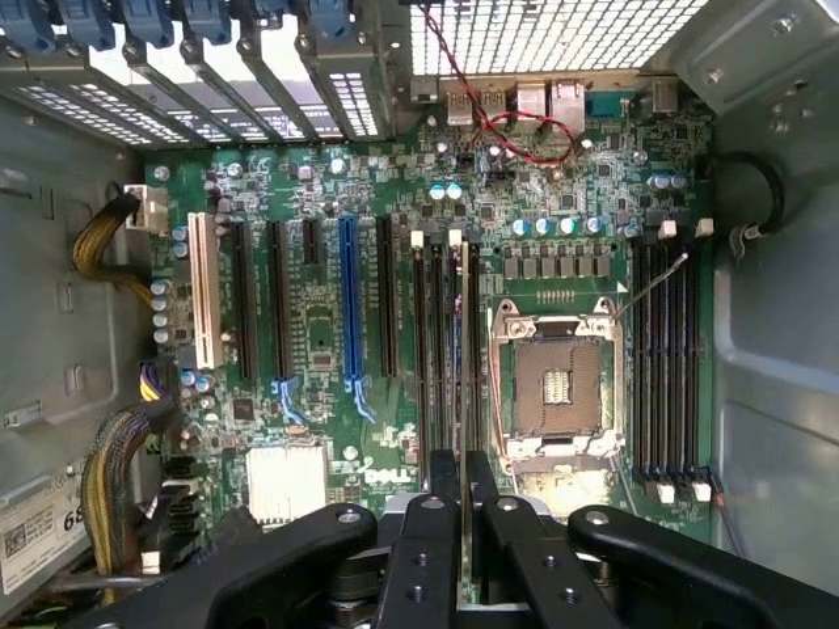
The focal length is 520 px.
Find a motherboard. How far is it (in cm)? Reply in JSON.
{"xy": [371, 307], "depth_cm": 29.7}
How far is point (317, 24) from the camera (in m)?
0.172
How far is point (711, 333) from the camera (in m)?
0.296
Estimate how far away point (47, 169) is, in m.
0.227
